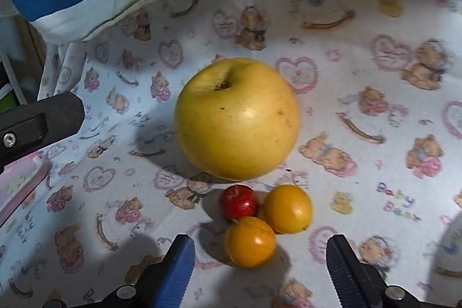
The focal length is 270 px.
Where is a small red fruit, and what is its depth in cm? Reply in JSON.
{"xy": [239, 203], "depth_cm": 15.9}
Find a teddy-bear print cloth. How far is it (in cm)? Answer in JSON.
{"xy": [415, 119], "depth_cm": 17.1}
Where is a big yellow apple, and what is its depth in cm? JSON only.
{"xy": [238, 118], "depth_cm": 14.7}
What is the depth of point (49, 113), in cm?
8.0
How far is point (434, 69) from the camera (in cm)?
13.9
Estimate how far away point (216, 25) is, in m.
0.202
